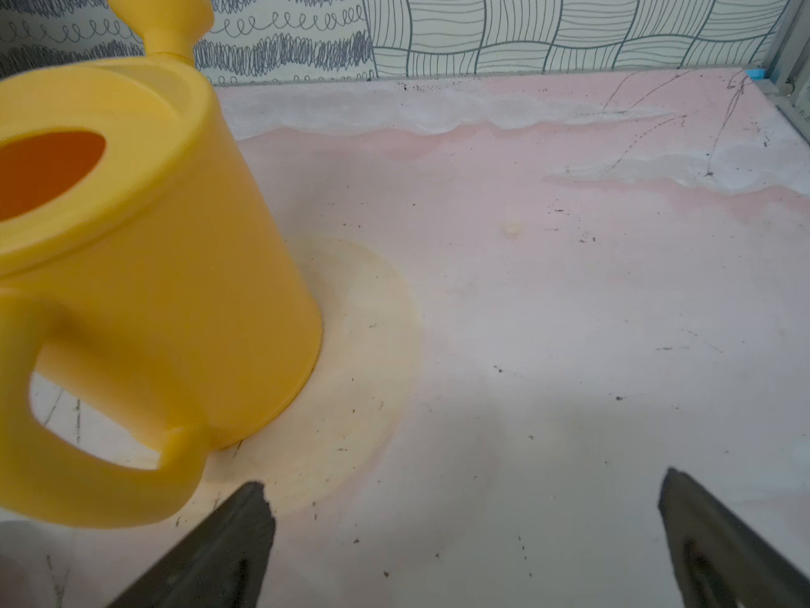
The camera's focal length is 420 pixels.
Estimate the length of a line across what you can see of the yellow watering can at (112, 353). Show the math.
Actual span ≈ 14.4 cm
Edge pixels: (15, 76), (169, 514)
Span in the image = sqrt((169 - 15)^2 + (514 - 76)^2) = 464 px
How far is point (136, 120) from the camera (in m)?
0.123
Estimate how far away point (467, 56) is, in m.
0.406
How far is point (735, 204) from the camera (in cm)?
26.6
